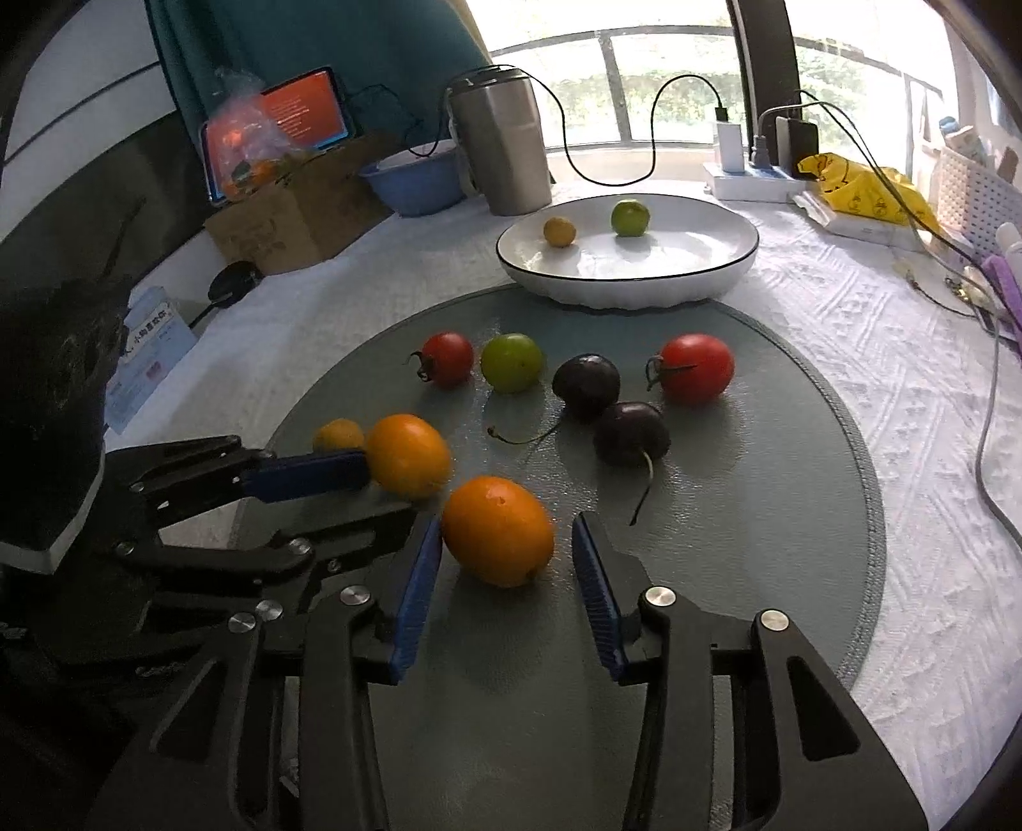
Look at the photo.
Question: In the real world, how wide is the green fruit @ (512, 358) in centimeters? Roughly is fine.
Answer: 3cm

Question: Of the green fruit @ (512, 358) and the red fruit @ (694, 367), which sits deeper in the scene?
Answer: the green fruit

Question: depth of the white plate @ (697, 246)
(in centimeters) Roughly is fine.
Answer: 24cm

